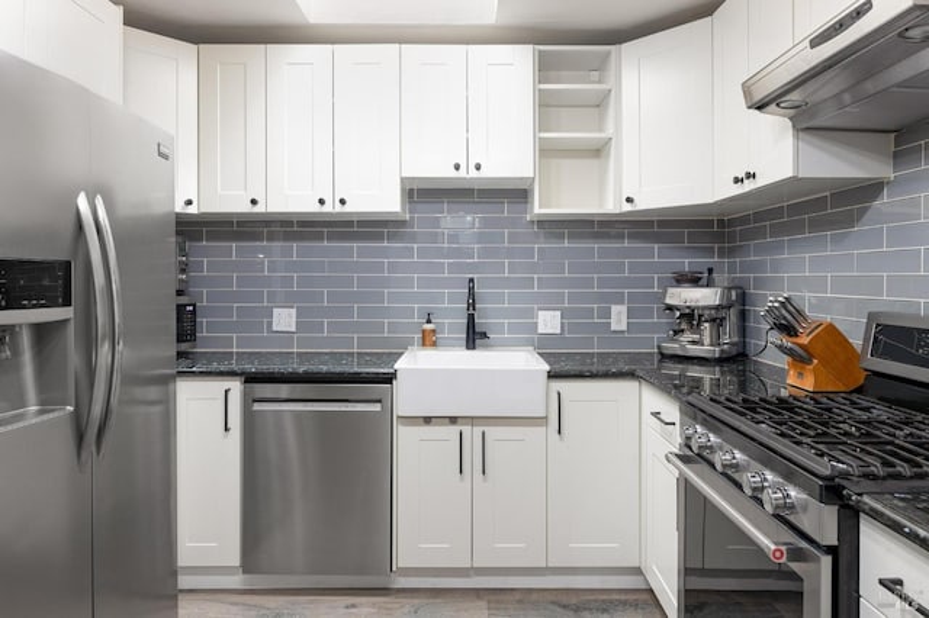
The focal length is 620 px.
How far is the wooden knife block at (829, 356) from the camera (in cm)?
180.2
